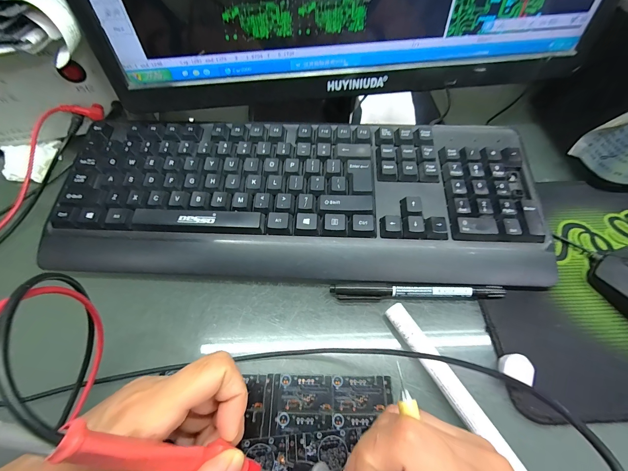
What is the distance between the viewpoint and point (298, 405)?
0.681 ft

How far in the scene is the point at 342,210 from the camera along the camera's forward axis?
0.260 m

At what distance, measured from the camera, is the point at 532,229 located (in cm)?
24.7

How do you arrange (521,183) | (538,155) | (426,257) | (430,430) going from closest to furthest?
(430,430), (426,257), (521,183), (538,155)

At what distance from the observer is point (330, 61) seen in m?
0.269

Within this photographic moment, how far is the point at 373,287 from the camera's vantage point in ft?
0.805

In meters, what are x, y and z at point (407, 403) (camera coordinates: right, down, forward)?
(0.046, 0.082, 0.145)

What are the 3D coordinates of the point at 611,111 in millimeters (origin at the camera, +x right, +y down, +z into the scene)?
(273, -114, 273)

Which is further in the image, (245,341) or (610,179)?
(610,179)

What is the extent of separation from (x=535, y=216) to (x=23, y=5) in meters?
0.427

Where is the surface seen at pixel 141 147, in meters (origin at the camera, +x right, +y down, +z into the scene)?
(-0.170, -0.086, 0.293)

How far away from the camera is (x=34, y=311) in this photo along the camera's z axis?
36.7cm

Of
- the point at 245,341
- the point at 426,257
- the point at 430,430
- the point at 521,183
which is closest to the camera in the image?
the point at 430,430

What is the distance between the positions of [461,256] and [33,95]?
0.469 meters

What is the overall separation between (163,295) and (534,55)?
40.1cm

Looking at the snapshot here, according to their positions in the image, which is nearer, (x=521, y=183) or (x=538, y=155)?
(x=521, y=183)

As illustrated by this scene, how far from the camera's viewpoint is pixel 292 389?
213 millimetres

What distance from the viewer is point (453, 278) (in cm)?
24.8

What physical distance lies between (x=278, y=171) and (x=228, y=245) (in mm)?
82

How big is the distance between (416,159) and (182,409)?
0.854 ft

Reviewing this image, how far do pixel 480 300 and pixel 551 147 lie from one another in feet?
0.737

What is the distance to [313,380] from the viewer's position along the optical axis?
0.709ft
